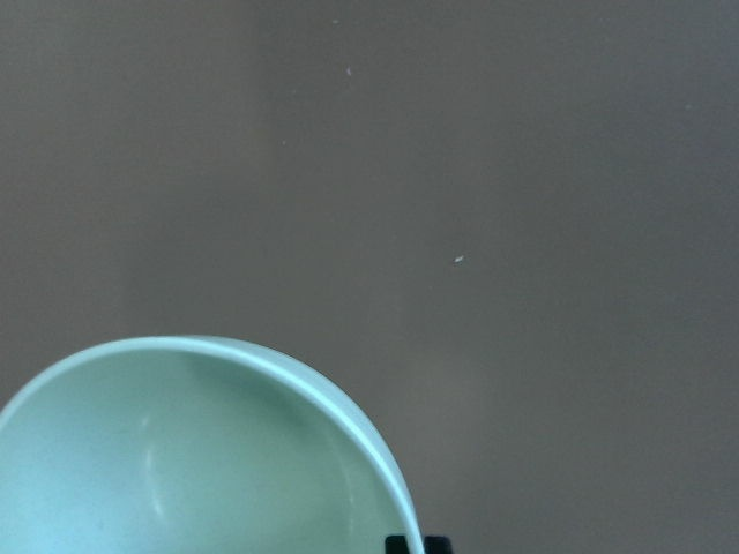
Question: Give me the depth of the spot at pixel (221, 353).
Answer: 18.8 cm

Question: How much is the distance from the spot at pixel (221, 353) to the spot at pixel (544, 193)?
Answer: 13.5 cm

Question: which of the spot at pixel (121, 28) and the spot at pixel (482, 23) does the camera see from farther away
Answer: the spot at pixel (121, 28)

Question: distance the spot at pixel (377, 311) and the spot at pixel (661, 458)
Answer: 12.5 cm

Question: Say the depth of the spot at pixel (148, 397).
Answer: 18.8 cm

